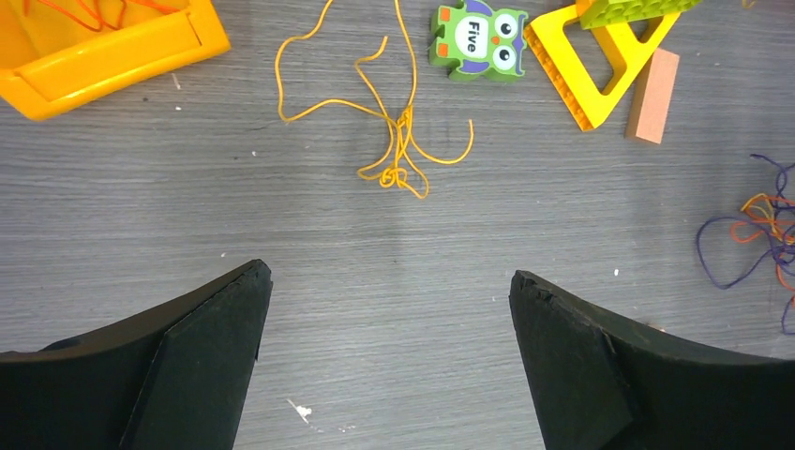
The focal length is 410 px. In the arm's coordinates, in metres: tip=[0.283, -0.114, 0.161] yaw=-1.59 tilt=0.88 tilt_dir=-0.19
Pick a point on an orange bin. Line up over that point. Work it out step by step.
Orange bin: at (67, 63)
Going straight down, the gripper lands at: (349, 248)
Offset right in the image ≈ -0.156 m
Offset up in the image ≈ 0.105 m
Image right, in the arm's axes = (cos(yaw), sin(yaw)) = (cos(-1.59), sin(-1.59)) = (-0.019, -1.000)
Image up, in the arm's axes = (-sin(yaw), cos(yaw)) = (1.000, -0.019)
Move = offset right × image right + offset up × image up = -0.156 × (-0.019, -1.000) + 0.105 × (1.000, -0.019) = (0.108, 0.154) m
Target = tip + move = (0.283, -0.114) + (0.108, 0.154) = (0.391, 0.040) m
Distance to move = √(0.108² + 0.154²) = 0.188 m
Lined up already (within 0.02 m)? 0.188 ≥ 0.02, so no
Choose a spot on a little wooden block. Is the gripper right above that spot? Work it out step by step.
Little wooden block: at (658, 74)
Going straight down, the gripper lands at: (349, 248)
Offset right in the image ≈ 0.250 m
Offset up in the image ≈ 0.140 m
Image right, in the arm's axes = (cos(yaw), sin(yaw)) = (cos(-1.59), sin(-1.59)) = (-0.019, -1.000)
Image up, in the arm's axes = (-sin(yaw), cos(yaw)) = (1.000, -0.019)
Move = offset right × image right + offset up × image up = 0.250 × (-0.019, -1.000) + 0.140 × (1.000, -0.019) = (0.135, -0.253) m
Target = tip + move = (0.283, -0.114) + (0.135, -0.253) = (0.418, -0.367) m
Distance to move = √(0.135² + (-0.253)²) = 0.287 m
Lined up (within 0.02 m)? 0.287 ≥ 0.02, so no
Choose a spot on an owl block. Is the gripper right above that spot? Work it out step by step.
Owl block: at (478, 46)
Going straight down, the gripper lands at: (349, 248)
Offset right in the image ≈ 0.089 m
Offset up in the image ≈ 0.145 m
Image right, in the arm's axes = (cos(yaw), sin(yaw)) = (cos(-1.59), sin(-1.59)) = (-0.019, -1.000)
Image up, in the arm's axes = (-sin(yaw), cos(yaw)) = (1.000, -0.019)
Move = offset right × image right + offset up × image up = 0.089 × (-0.019, -1.000) + 0.145 × (1.000, -0.019) = (0.143, -0.092) m
Target = tip + move = (0.283, -0.114) + (0.143, -0.092) = (0.426, -0.206) m
Distance to move = √(0.143² + (-0.092)²) = 0.170 m
Lined up (within 0.02 m)? 0.170 ≥ 0.02, so no
